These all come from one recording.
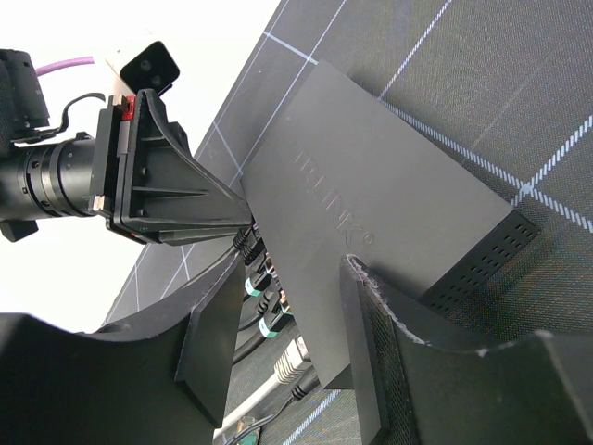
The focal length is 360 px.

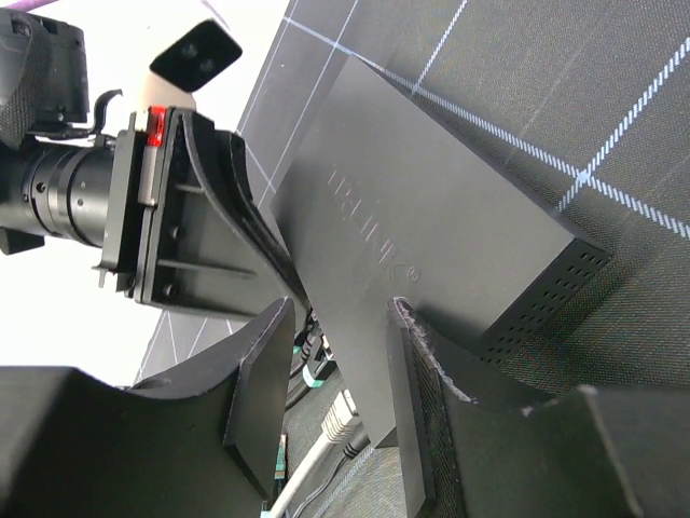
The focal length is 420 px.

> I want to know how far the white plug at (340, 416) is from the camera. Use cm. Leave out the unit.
17.8
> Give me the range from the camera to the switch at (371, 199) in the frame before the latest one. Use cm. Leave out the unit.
15.4
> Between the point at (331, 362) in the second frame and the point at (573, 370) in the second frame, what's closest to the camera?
point at (573, 370) in the second frame
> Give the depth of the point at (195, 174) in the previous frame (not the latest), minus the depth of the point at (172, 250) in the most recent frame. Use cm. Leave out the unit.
3.6
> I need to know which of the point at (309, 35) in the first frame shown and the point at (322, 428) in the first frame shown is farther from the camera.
point at (309, 35) in the first frame shown
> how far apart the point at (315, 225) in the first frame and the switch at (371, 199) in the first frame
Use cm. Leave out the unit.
3.4
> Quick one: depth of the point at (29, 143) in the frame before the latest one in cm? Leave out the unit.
26.1
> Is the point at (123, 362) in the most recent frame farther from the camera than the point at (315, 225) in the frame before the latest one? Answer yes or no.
yes
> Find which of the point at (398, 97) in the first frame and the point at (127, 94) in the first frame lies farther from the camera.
point at (127, 94) in the first frame
